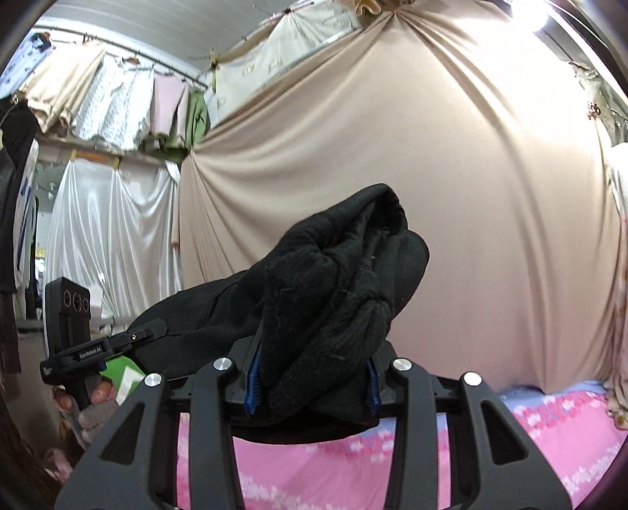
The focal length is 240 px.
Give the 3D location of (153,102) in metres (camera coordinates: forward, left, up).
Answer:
(0.905, 0.871, 0.850)

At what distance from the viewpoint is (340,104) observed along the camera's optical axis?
578 millimetres

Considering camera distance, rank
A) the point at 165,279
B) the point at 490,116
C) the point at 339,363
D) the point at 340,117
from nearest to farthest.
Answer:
the point at 339,363, the point at 490,116, the point at 340,117, the point at 165,279

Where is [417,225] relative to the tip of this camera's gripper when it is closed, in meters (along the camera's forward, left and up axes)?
(0.369, -0.233, 0.106)

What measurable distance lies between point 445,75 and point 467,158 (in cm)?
24.6

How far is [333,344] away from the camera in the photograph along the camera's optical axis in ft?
0.252

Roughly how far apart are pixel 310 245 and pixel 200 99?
167.7 centimetres

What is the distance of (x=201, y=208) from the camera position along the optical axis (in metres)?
0.950

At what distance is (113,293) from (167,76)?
130.5cm

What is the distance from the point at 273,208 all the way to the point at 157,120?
36.91 inches

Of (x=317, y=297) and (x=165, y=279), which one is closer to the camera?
(x=317, y=297)

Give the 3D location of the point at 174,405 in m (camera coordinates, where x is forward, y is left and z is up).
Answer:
(0.061, 0.048, -0.051)

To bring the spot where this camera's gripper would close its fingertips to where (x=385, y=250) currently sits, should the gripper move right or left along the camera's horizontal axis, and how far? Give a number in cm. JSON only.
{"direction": "right", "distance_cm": 3.3}

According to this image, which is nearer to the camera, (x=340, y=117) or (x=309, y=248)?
(x=309, y=248)

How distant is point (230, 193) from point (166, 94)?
935 millimetres

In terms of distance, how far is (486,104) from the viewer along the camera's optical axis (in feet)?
1.248

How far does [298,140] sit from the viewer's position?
0.655 metres

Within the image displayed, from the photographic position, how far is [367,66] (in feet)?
1.716

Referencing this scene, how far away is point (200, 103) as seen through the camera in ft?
3.905

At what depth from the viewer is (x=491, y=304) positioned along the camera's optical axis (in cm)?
41.7

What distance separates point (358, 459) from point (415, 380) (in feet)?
1.960

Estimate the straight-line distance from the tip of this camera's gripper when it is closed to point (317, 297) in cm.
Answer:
5.6

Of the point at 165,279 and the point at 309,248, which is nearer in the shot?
the point at 309,248

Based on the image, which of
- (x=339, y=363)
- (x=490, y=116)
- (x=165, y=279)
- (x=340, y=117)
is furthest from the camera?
(x=165, y=279)

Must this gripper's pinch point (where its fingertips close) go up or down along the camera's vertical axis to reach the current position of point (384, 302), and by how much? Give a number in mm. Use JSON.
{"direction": "up", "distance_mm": 19}

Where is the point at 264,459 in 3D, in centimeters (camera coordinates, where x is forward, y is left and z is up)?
(47.8, 13.0, -56.0)

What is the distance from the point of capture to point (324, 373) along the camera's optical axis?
75 millimetres
